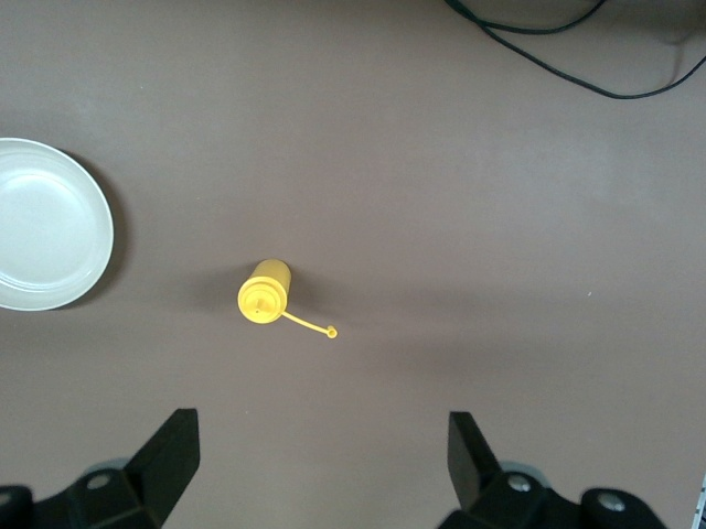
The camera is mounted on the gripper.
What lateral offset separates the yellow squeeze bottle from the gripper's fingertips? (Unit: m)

0.075 metres to the left

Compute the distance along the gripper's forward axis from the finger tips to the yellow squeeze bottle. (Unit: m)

0.247 metres

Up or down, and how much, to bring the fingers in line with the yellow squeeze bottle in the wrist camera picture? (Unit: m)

0.004 metres up

